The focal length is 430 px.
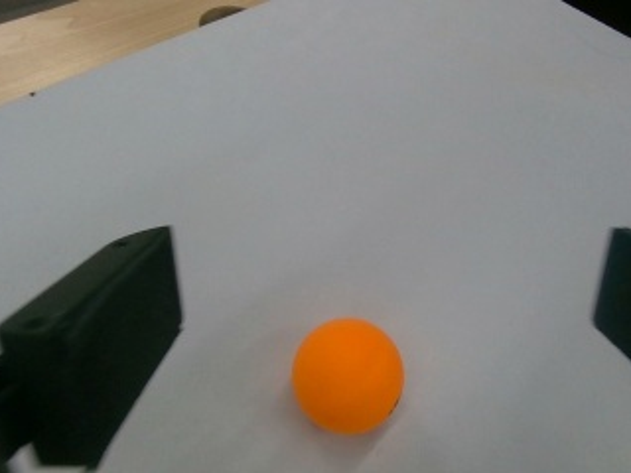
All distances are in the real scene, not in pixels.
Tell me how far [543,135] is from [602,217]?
0.07 meters

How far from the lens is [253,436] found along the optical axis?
0.524 feet

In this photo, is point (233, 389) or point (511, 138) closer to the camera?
point (233, 389)

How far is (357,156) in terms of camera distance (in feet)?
0.79

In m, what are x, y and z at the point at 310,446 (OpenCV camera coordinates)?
(-0.002, 0.078, 0.159)

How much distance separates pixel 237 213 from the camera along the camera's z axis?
21.2 cm

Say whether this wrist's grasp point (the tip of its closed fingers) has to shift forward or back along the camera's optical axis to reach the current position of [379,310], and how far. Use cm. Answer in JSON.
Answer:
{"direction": "forward", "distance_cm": 8.1}

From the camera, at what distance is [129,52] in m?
0.30

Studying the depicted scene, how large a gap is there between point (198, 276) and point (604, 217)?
223 mm

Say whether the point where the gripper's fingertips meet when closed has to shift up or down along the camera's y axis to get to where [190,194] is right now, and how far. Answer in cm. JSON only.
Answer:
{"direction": "up", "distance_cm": 2.3}

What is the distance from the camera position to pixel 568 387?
18.0 cm

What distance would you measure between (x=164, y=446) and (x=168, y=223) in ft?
0.32

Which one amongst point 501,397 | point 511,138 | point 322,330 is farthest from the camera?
point 511,138

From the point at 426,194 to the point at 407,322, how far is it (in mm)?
77

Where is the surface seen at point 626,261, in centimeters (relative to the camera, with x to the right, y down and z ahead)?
(6.2, 0.5, 8.2)

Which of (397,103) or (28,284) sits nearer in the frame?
(28,284)

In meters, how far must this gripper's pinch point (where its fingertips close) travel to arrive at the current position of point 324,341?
0.05

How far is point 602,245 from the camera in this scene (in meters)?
0.22

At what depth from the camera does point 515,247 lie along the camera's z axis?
218 mm

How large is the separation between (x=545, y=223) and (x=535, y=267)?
0.102 ft

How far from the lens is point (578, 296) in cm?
20.5

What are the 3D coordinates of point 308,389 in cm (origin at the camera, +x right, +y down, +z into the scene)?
(-0.2, 5.1, 14.3)

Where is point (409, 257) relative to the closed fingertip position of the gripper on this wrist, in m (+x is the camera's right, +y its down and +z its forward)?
(0.030, 0.008, 0.098)

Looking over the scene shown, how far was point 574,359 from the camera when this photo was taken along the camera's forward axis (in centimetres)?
18.8

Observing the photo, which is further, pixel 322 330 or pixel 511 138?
pixel 511 138

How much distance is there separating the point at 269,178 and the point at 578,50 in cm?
27.6

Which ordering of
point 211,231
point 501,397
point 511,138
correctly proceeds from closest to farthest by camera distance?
point 501,397
point 211,231
point 511,138
